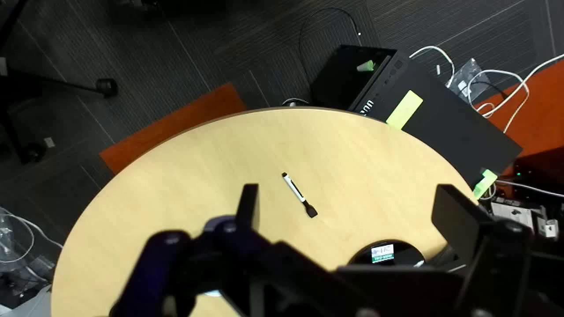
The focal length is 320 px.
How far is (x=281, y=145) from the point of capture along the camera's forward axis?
63.8 cm

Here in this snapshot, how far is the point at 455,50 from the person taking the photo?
1465 mm

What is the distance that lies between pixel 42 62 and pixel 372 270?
5.079ft

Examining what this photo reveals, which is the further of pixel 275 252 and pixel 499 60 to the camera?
pixel 499 60

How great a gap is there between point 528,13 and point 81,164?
82.46 inches

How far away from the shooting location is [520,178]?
1661 mm

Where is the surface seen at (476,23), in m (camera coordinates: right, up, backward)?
(0.849, 0.608, -1.433)

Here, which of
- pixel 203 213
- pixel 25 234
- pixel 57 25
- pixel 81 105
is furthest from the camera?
pixel 25 234

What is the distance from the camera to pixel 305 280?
0.273 ft

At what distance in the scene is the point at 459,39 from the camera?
1.449 m

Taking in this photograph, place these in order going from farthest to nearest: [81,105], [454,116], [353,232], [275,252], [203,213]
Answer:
[81,105] > [454,116] > [353,232] > [203,213] > [275,252]

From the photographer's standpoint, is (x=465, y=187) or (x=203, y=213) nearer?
(x=203, y=213)

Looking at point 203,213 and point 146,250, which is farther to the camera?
point 203,213

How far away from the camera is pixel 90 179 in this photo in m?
1.446

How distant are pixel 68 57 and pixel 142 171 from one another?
948 millimetres

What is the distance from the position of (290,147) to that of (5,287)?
5.337 feet

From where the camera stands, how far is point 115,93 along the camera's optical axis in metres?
1.317

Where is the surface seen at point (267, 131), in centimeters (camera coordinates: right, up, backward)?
(-3.4, 5.5, -62.3)

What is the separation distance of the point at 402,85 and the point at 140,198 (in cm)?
70.1

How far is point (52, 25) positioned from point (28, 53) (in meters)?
0.145

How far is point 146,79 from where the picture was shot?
1317mm

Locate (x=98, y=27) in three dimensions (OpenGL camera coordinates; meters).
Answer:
(-0.706, 0.502, -1.223)

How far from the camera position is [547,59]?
1.537 metres
